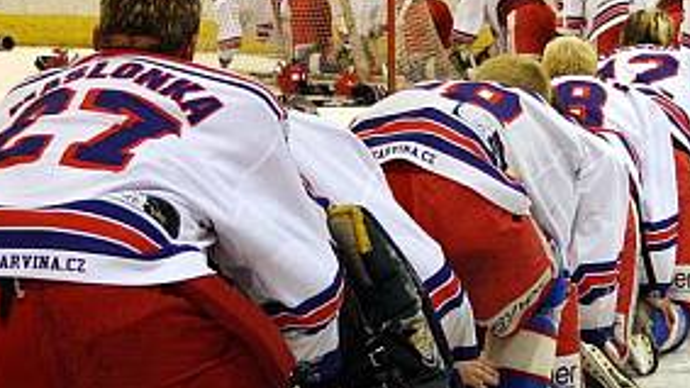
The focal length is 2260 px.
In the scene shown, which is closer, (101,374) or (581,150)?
(101,374)

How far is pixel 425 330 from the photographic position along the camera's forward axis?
3253mm

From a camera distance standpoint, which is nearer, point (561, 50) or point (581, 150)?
point (581, 150)

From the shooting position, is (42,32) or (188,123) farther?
(42,32)

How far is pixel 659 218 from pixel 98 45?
7.84 ft

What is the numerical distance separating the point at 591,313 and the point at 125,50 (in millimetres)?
1780

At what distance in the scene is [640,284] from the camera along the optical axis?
542 centimetres

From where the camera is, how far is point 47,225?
2748 mm

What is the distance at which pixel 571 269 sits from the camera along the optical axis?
14.7 ft

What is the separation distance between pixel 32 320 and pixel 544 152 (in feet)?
5.58

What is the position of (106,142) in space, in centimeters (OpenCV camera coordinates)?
(-30, -6, 284)

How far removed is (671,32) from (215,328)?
12.1ft

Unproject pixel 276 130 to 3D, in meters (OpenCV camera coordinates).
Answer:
(-0.09, -0.08, 2.94)

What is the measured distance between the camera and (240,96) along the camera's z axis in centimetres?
292

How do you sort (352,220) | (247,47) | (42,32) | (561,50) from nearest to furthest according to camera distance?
(352,220)
(561,50)
(247,47)
(42,32)

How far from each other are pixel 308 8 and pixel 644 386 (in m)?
7.49

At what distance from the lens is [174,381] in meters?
2.73

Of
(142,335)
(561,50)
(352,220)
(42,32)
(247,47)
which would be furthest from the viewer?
(42,32)

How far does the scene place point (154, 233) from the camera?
277cm

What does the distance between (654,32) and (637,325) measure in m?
1.09

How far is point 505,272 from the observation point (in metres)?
3.91

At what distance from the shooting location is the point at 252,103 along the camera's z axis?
2926mm

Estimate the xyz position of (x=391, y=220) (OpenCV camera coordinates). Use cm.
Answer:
(7, 4, 342)
